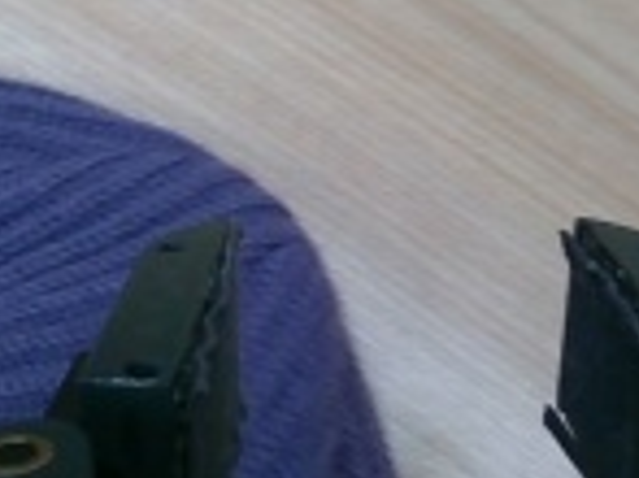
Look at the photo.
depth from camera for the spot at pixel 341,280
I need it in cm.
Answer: Looks like 17.5 centimeters.
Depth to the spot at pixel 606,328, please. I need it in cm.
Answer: Maybe 9.2 centimeters.
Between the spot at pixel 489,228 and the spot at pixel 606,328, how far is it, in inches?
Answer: It's about 3.5 inches.
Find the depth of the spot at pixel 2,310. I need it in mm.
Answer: Close to 166 millimeters.
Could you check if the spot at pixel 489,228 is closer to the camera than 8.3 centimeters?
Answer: no
